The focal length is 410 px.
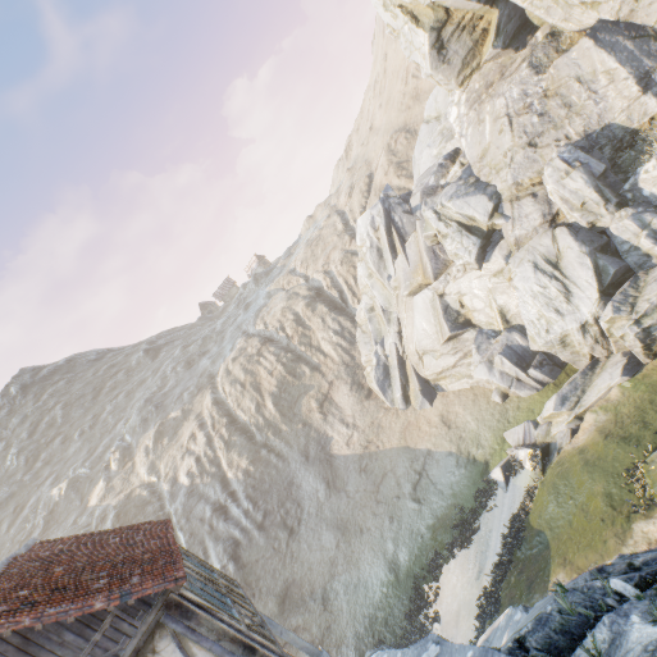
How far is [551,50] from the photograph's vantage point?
2059cm

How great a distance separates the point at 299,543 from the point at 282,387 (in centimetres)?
1580

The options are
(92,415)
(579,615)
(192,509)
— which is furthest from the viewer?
(92,415)

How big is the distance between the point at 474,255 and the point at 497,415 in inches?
373

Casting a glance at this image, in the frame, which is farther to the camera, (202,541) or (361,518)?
(202,541)

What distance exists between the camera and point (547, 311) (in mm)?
20169

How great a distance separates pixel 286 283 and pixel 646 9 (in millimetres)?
46657

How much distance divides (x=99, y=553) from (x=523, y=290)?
21.1 metres

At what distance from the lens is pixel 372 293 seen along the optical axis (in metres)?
36.7

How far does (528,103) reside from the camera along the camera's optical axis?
21653mm

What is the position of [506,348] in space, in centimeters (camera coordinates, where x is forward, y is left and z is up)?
(2311, -1011, -115)

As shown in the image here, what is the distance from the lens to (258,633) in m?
9.25

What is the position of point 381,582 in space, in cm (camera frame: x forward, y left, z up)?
(2288, -289, -1390)

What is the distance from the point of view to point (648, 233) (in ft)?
56.4

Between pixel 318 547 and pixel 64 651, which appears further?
pixel 318 547

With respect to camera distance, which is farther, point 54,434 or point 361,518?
point 54,434

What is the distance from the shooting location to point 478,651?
5.21 metres

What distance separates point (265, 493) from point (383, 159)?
38327mm

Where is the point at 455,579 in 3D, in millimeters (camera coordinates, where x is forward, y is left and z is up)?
(19340, -5916, -11678)

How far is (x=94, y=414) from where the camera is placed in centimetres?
8004

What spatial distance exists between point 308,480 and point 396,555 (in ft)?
35.5

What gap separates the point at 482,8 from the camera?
21.5 metres

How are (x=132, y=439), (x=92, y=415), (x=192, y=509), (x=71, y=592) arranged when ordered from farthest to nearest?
(x=92, y=415) → (x=132, y=439) → (x=192, y=509) → (x=71, y=592)
